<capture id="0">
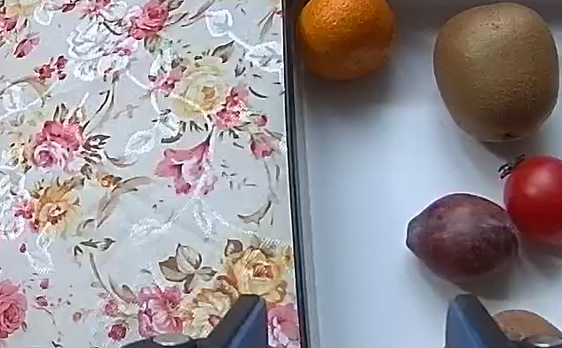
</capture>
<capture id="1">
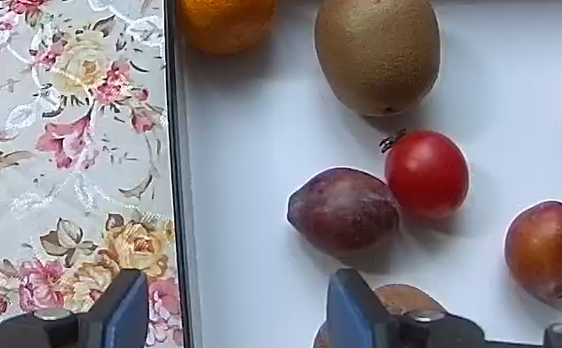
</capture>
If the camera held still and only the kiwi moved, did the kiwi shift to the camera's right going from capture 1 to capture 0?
Yes.
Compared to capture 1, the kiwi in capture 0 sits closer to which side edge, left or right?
Right.
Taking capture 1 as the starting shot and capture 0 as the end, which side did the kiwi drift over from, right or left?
Left.
